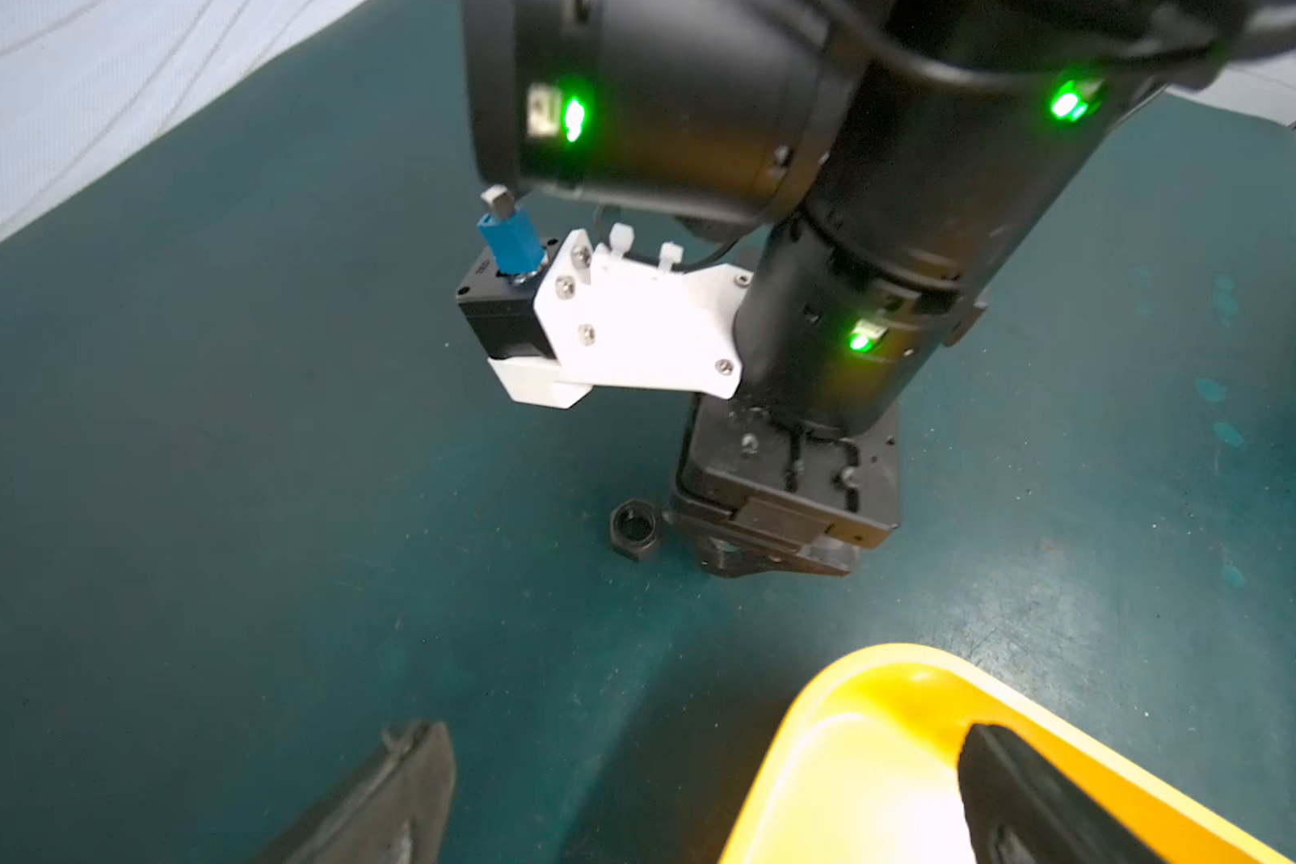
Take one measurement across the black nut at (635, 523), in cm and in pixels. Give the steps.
Physical span: about 2.6 cm
Edge pixels: (635, 499), (635, 560)
Span in pixels = 560 - 499 = 61 px
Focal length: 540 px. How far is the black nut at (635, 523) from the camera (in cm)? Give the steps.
Depth = focal length * physical span / span in pixels = 540 * 2.6 / 61 = 23.0 cm
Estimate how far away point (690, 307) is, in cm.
16.5
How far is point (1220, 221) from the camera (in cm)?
39.1
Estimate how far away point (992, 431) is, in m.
0.298
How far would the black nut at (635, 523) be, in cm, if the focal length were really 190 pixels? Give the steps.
Depth = focal length * physical span / span in pixels = 190 * 2.6 / 61 = 8.1 cm
